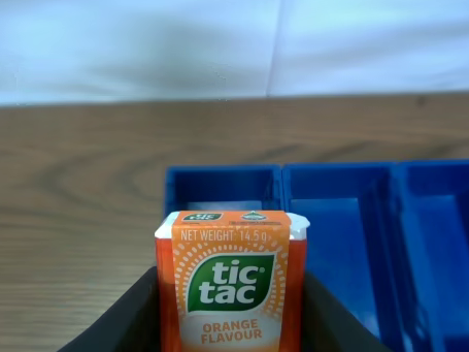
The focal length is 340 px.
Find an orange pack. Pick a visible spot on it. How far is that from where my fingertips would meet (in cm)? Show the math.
Where the fingertips would meet: at (224, 291), depth: about 9.6 cm
Orange pack: at (232, 253), depth: about 6.8 cm
Ahead = object depth - fingertip depth = 6.8 - 9.6 = -2.8 cm
Right of the fingertips: about 0.2 cm
Down from the fingertips: about -1.8 cm
Straight-line distance = sqrt(ahead^2 + right^2 + down^2) = sqrt((-2.8)^2 + 0.2^2 + (-1.8)^2) = 3.3 cm
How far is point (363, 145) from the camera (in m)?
0.381
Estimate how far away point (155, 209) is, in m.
0.347
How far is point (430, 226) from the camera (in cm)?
33.8
